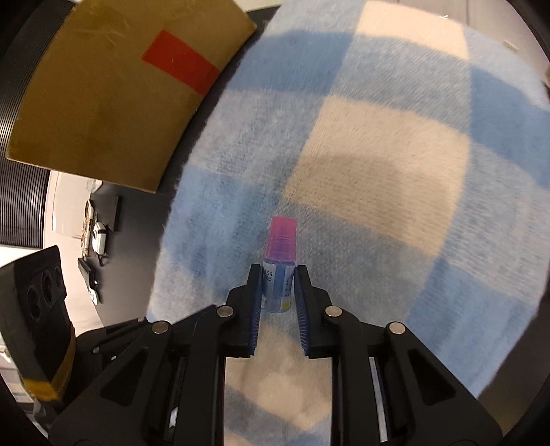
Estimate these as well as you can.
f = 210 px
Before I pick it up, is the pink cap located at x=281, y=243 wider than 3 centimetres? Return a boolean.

False

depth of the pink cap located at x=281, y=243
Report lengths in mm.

116

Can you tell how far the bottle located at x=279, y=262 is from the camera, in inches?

4

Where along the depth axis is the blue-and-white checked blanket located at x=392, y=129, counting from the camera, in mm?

132

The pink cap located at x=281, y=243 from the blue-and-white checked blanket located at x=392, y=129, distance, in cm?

12

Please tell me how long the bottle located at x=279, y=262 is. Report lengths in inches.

2

